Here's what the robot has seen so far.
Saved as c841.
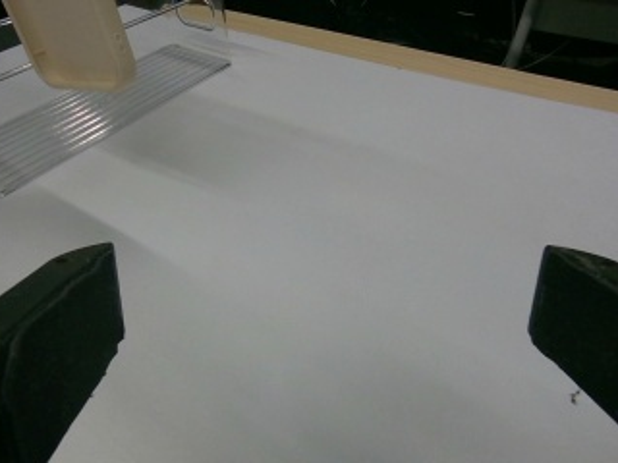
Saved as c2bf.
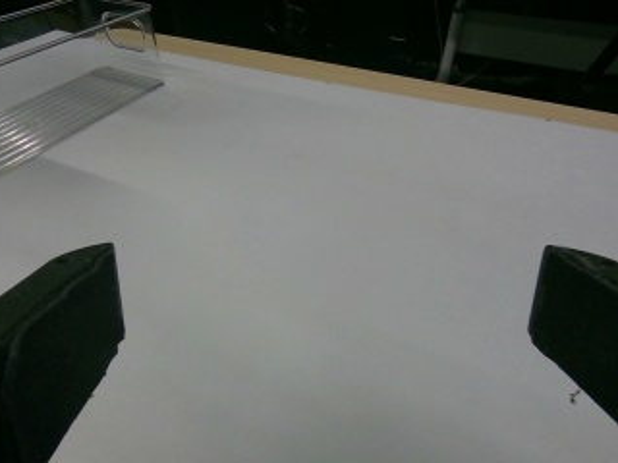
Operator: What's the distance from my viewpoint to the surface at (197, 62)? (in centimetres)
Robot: about 46 cm
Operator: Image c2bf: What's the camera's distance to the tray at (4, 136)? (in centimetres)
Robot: about 34 cm
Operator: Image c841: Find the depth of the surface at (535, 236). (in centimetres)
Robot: about 25 cm
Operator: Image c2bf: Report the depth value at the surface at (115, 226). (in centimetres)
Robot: about 26 cm
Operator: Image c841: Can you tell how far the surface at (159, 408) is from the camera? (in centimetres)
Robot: about 18 cm
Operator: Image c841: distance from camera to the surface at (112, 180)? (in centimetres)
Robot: about 29 cm
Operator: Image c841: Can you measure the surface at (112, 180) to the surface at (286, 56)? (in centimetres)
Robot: about 23 cm
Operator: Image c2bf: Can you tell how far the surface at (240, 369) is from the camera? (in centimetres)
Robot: about 19 cm
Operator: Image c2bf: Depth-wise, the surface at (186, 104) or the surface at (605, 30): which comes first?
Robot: the surface at (186, 104)
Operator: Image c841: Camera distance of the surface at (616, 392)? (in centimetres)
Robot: about 8 cm
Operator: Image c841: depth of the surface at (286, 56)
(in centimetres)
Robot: about 43 cm
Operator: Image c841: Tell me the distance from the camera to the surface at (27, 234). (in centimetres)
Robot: about 25 cm
